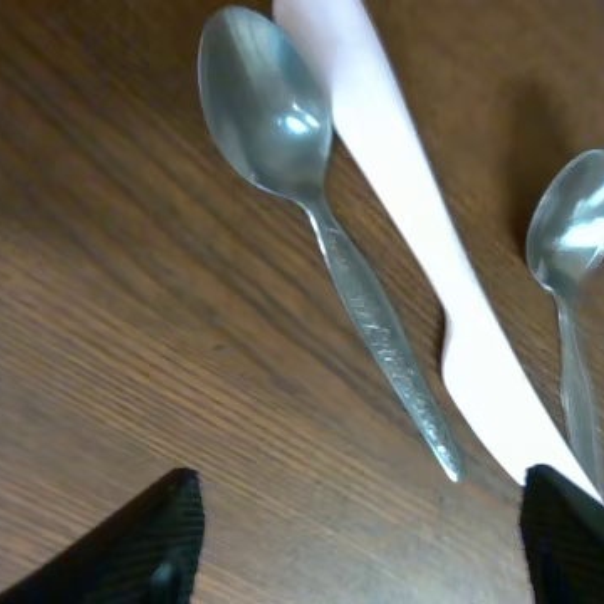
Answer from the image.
Quick check: fingertips to the white plastic knife at (328, 26), along the approach axis, how far? Answer in inches.

3.0 in

how far to strafe and how far to raise or lower to aim at the shiny metal spoon at (260, 94)
Answer in inches.

0.8 in left, then 2.4 in up

how far left-right is the white plastic knife at (328, 26) relative to the hand
Answer in inches.

0.3 in left

how far do I still have to push forward to be even with the shiny metal spoon at (260, 94)
Answer in inches.

2.1 in

